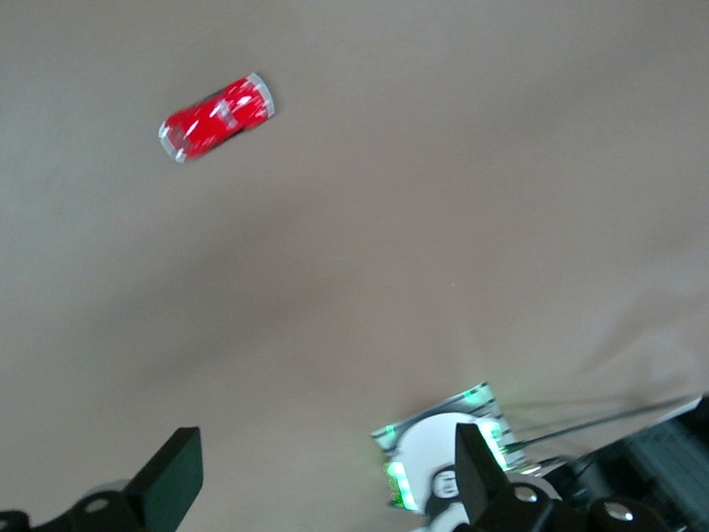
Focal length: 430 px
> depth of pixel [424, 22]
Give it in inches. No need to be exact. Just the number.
17
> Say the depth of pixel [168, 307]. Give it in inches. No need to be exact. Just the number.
21
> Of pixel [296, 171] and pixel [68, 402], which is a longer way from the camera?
pixel [68, 402]
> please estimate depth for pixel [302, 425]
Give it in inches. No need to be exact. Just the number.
25
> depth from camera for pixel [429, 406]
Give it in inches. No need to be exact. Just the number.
26
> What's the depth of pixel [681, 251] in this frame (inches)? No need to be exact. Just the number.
23
